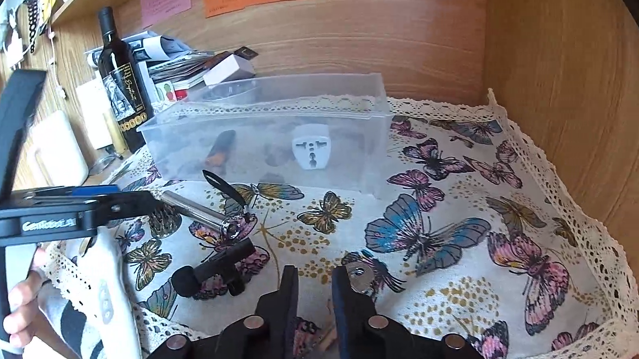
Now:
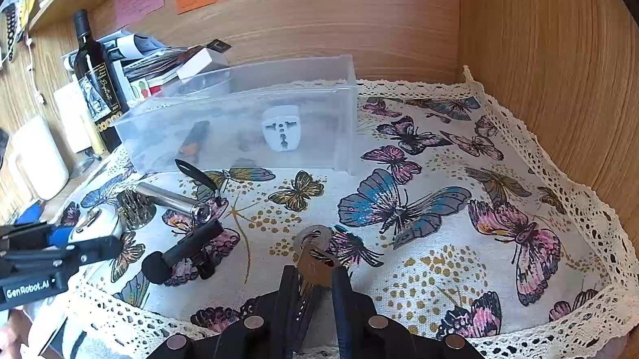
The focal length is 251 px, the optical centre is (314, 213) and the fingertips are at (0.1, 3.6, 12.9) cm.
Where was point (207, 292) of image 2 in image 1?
[237, 308]
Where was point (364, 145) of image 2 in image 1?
[390, 168]
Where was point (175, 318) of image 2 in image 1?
[205, 333]
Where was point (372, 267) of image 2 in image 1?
[395, 293]
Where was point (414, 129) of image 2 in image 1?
[439, 153]
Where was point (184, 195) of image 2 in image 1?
[211, 208]
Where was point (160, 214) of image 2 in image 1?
[186, 224]
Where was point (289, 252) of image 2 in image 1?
[317, 274]
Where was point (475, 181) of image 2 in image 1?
[495, 213]
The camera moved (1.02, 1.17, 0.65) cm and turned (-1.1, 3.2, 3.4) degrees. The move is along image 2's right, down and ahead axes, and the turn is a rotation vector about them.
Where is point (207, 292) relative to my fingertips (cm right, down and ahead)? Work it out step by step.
Match in image 1: (237, 308)
Lens distortion: too large to triangulate
Depth ~ 12.4 cm
Right of the camera ~ -5.9 cm
Down from the camera ~ 4.3 cm
Offset = (right, down, depth) - fingertips = (-5.9, 4.3, 12.4) - (0.1, 3.6, 12.9) = (-6.0, 0.7, -0.5) cm
Between the fingers? no
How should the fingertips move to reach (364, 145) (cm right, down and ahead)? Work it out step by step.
Match in image 1: (390, 168)
Lens distortion: small
With the camera's turn undone = (390, 168) rotated by (1.1, -3.2, -3.4) degrees = (372, 160)
Parallax in y = 160 - 145 = 15 px
Pixels from centre = 160 - 213 = -53 px
Depth = (focal length * move down - pixels from centre * move ahead) / parallax = (251 * 1.17 - (-53) * 0.65) / 15 = (293.67 - (-34.45)) / 15 = 328.12 / 15 = 21.9 cm
Right of the camera ~ 4.5 cm
Down from the camera ~ -6.2 cm
Offset = (right, down, depth) - fingertips = (4.5, -6.2, 21.9) - (0.1, 3.6, 12.9) = (4.4, -9.8, 9.0) cm
Between the fingers? no
